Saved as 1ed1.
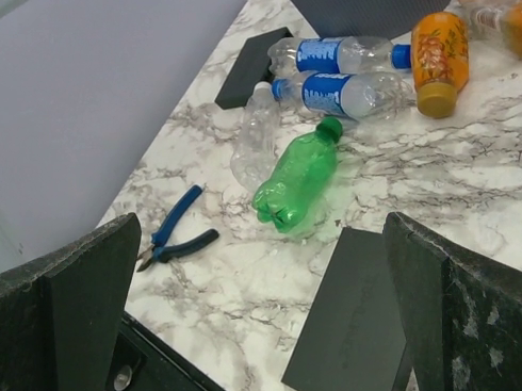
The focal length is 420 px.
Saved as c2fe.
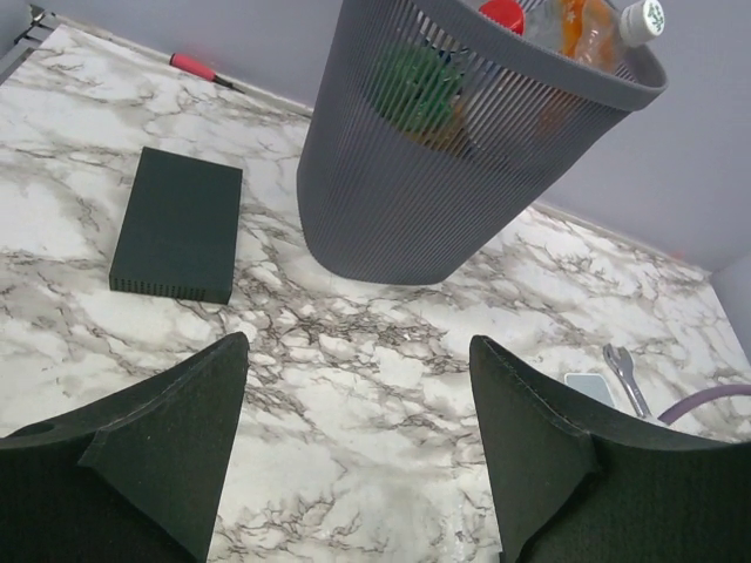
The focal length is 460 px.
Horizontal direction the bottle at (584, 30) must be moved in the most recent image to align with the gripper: left.
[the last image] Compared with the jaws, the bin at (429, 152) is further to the right in the image.
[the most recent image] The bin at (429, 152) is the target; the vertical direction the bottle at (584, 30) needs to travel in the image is down.
